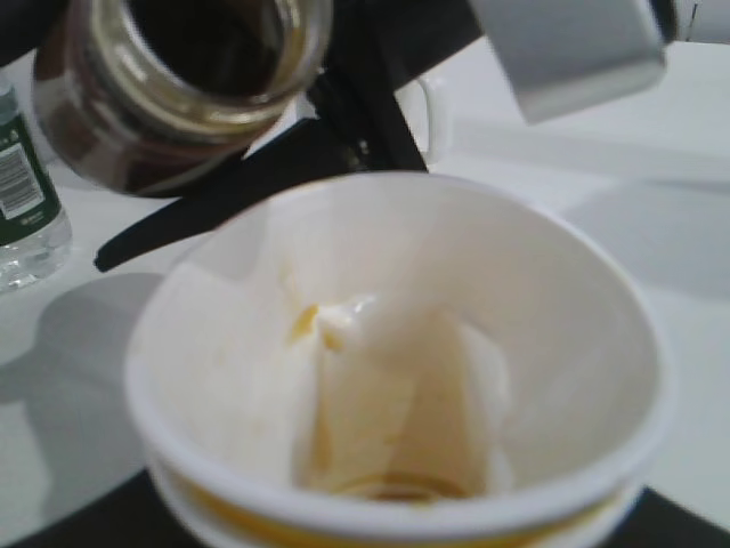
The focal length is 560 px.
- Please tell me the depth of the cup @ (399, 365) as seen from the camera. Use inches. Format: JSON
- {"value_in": 4.6}
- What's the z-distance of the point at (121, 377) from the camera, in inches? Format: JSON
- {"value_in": 8.8}
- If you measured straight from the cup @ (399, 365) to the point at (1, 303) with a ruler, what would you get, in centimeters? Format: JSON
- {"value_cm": 23.2}
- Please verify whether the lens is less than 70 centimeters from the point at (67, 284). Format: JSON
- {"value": true}
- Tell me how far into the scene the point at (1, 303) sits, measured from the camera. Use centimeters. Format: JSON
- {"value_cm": 26.5}
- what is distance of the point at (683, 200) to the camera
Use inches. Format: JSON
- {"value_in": 11.9}
